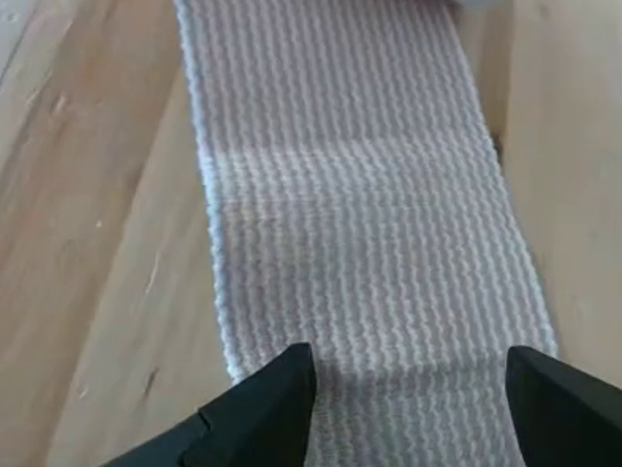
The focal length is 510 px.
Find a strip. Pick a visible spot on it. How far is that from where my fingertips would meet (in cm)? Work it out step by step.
Where the fingertips would meet: at (404, 370), depth ≈ 11.0 cm
Strip: at (372, 263), depth ≈ 11.0 cm
Ahead = object depth - fingertip depth = 11.0 - 11.0 = 0.0 cm
Right of the fingertips ≈ -0.7 cm
Down from the fingertips ≈ -2.3 cm
Total distance = sqrt(ahead^2 + right^2 + down^2) = sqrt(0.0^2 + (-0.7)^2 + (-2.3)^2) = 2.4 cm
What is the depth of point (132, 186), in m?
0.11
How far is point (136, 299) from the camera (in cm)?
10.1
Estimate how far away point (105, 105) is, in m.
0.11
